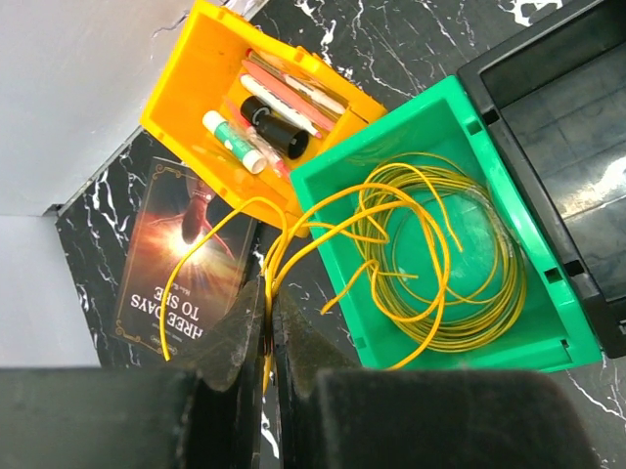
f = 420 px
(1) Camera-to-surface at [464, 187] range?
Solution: From the viewpoint of this photo, the surface at [464, 187] is 30.8 centimetres away.
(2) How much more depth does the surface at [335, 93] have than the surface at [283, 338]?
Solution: The depth gap between the surface at [283, 338] and the farther surface at [335, 93] is 21.7 centimetres.
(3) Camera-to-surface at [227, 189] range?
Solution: Relative to the camera, the surface at [227, 189] sits at a depth of 32.4 centimetres.
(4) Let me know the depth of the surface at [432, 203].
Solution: The distance from the camera to the surface at [432, 203] comes out to 32.5 centimetres.
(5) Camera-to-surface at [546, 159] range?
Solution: The distance between the lens and the surface at [546, 159] is 29.5 centimetres.
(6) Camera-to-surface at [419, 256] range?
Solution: From the look of it, the surface at [419, 256] is 32.8 centimetres from the camera.
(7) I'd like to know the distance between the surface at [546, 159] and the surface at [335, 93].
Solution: distance from the surface at [546, 159] to the surface at [335, 93] is roughly 14.9 centimetres
